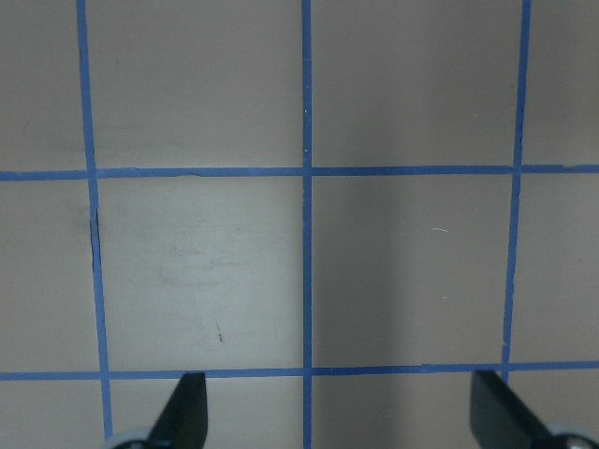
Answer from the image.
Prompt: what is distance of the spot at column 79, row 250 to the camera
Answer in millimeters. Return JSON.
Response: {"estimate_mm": 495}

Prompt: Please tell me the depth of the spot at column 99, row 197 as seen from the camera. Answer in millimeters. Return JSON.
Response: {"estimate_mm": 488}

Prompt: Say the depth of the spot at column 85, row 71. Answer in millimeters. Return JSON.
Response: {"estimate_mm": 471}

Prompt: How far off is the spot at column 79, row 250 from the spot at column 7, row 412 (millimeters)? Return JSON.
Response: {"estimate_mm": 223}

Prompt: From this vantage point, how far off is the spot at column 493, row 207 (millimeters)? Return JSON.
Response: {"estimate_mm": 502}

